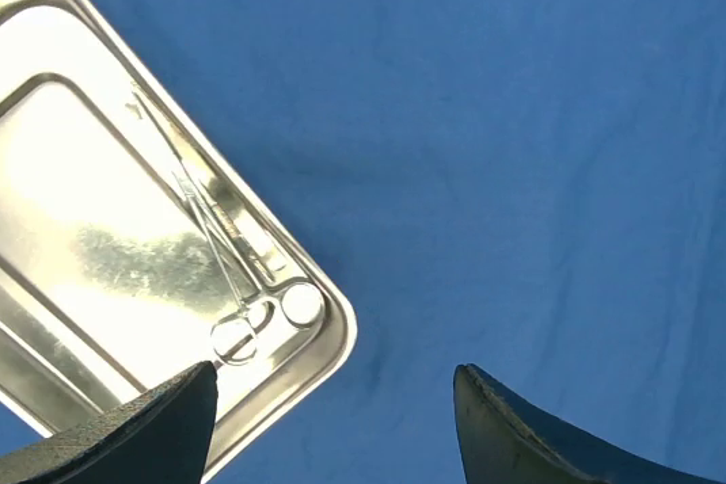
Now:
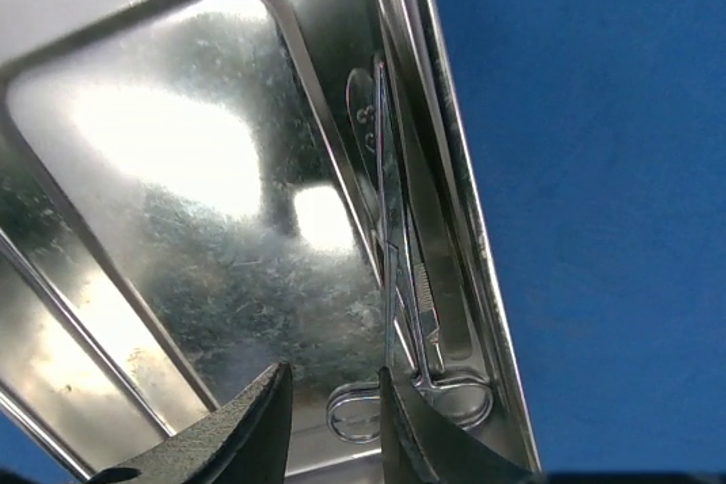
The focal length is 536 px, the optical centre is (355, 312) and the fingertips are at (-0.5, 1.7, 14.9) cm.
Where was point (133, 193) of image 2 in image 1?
[23, 219]
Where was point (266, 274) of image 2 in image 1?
[123, 247]
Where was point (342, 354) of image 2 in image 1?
[199, 292]
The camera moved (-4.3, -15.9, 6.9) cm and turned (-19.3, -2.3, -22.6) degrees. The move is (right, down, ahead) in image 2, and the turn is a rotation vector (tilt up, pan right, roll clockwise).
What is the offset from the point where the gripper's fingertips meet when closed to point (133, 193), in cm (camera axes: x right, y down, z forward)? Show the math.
Match in image 1: (23, 219)
Lens distortion: small
With the camera's turn undone = (23, 219) rotated by (19.3, 2.3, 22.6) degrees = (106, -121)
Shift in y = -121 - 193 = -314 px
Pixels from centre = -121 - 312 = -433 px
Depth = (focal length * move down - pixels from centre * move ahead) / shift = (536 * (-15.9) - (-433) * 6.9) / (-314) = (-8522.4 - (-2987.7)) / (-314) = -5534.7 / (-314) = 17.6 cm
Right of the camera = (x - centre x) * depth / focal length = (133 - 355) * 17.6 / 536 = -7.3 cm
Down from the camera = (y - centre y) * depth / focal length = (193 - 312) * 17.6 / 536 = -3.9 cm
From the fingertips = (right, down, depth) - fingertips = (-7.3, -3.9, 17.6) - (-0.5, 1.7, 14.9) = (-6.8, -5.6, 2.7) cm
Is that point where the fingertips would close? no
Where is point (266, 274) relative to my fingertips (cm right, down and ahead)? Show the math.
Match in image 1: (123, 247)
Lens distortion: small
With the camera's turn undone = (123, 247) rotated by (19.3, 2.3, 22.6) degrees = (204, -40)
Shift in y = -40 - 274 = -314 px
Pixels from centre = -40 - 312 = -352 px
Depth = (focal length * move down - pixels from centre * move ahead) / shift = (536 * (-15.9) - (-352) * 6.9) / (-314) = (-8522.4 - (-2428.8)) / (-314) = -6093.6 / (-314) = 19.4 cm
Right of the camera = (x - centre x) * depth / focal length = (266 - 355) * 19.4 / 536 = -3.2 cm
Down from the camera = (y - centre y) * depth / focal length = (274 - 312) * 19.4 / 536 = -1.4 cm
From the fingertips = (right, down, depth) - fingertips = (-3.2, -1.4, 19.4) - (-0.5, 1.7, 14.9) = (-2.7, -3.1, 4.5) cm
Is that point where the fingertips would close? no
